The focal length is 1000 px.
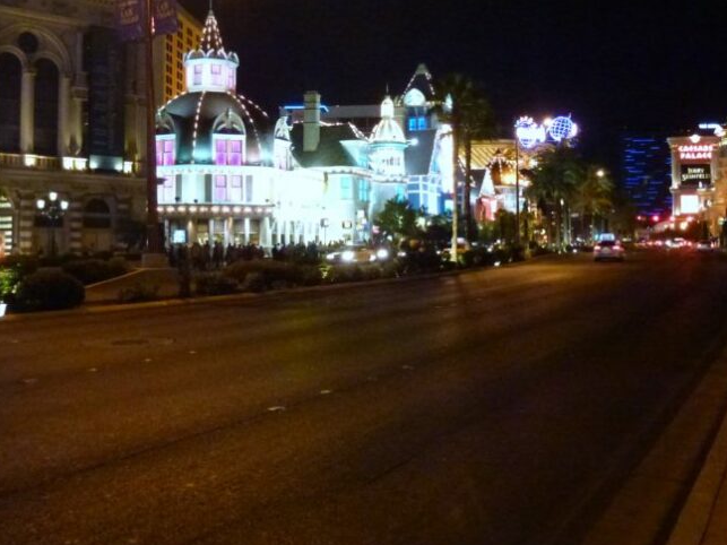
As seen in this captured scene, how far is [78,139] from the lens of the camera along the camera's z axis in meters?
60.7

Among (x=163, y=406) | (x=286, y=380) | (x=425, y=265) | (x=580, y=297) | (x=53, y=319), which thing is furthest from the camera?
(x=425, y=265)

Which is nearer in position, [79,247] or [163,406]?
[163,406]

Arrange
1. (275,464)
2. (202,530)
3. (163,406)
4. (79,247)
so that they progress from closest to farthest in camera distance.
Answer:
(202,530), (275,464), (163,406), (79,247)

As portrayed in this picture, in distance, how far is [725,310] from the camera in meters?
24.7

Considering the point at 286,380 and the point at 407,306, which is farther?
the point at 407,306

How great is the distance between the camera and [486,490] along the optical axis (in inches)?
294

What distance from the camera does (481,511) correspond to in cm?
689

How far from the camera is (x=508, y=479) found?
7.79 m

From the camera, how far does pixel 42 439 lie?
8.64 meters

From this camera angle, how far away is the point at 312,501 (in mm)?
6969

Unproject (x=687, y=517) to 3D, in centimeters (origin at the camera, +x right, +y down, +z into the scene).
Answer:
(200, 151, 629)

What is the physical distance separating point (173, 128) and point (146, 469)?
6495 cm

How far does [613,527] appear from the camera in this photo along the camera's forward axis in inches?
255

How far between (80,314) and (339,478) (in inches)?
669

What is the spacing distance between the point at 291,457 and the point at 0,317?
15.7 metres

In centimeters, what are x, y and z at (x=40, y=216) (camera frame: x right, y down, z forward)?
(-1901, -328, 5796)

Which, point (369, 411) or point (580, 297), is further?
point (580, 297)

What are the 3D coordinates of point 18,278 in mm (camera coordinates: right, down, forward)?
(-8486, 153, 24331)

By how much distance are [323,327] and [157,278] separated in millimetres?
10924

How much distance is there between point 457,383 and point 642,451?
3809 millimetres

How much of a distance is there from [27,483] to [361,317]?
601 inches

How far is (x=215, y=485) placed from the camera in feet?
23.9
